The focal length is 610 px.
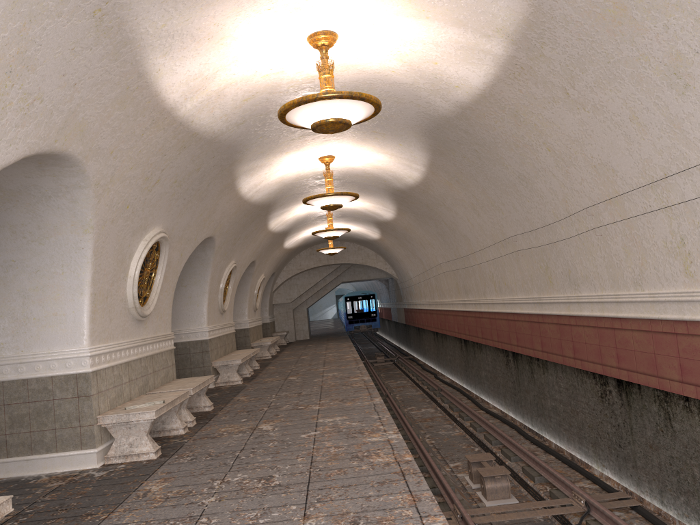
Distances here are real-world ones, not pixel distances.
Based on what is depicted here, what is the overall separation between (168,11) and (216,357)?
9.29m

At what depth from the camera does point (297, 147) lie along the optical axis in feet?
31.8

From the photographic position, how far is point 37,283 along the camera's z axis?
6.24 meters

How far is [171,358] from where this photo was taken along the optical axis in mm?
9396

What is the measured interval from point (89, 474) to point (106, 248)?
7.55 feet

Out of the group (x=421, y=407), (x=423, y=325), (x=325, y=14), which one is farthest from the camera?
(x=423, y=325)

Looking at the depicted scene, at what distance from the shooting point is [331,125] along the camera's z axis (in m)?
5.72

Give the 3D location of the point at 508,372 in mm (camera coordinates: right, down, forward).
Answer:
(2942, 2044, 11223)

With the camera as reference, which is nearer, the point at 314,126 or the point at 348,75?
the point at 314,126

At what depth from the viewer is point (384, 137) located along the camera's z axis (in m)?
9.30

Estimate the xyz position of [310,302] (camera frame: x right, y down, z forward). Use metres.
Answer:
(-1.77, 1.80, 27.32)

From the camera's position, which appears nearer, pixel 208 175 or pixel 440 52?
pixel 440 52

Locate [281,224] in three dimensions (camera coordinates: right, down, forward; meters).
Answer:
(-1.80, -1.01, 16.09)

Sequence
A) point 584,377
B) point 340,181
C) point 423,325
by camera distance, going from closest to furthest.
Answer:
point 584,377
point 340,181
point 423,325

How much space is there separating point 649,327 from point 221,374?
28.5ft

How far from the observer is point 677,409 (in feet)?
18.7

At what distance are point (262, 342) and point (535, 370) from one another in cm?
1038

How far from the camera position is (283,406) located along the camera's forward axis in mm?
8919

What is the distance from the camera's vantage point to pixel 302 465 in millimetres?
5448

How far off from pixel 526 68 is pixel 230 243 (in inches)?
330

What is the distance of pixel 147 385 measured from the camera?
809 cm

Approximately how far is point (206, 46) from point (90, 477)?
4170 mm
